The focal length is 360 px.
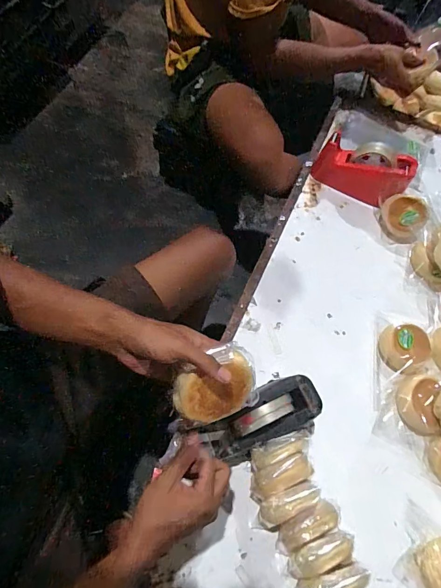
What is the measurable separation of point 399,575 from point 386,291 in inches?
18.46

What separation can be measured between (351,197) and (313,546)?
2.227ft

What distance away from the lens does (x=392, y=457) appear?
59.5 cm

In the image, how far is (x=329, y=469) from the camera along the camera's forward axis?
23.34 inches

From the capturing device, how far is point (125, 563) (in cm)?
37.5

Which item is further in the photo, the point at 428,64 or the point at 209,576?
the point at 428,64

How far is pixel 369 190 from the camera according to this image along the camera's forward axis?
796 millimetres

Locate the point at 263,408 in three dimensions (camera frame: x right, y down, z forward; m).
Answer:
(0.062, 0.164, 0.512)

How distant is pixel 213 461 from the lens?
1.407ft

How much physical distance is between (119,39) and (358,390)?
0.64 metres

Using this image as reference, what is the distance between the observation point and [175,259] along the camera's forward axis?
0.58 meters

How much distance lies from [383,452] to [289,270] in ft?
1.22

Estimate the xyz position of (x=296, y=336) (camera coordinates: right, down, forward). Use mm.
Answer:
(145, 81, 681)

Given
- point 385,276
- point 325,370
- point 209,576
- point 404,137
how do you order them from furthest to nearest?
point 404,137, point 385,276, point 325,370, point 209,576

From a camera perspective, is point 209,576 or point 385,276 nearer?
point 209,576

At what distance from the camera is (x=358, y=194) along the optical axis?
32.13 inches

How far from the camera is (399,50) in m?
0.79

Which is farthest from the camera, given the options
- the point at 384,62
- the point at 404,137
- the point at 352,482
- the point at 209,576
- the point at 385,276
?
the point at 404,137

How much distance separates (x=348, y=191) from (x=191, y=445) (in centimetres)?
65.5

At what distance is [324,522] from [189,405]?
11.10 inches

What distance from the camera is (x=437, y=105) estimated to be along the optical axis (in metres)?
1.06

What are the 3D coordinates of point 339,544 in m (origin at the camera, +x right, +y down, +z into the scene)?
(0.160, 0.339, 0.482)
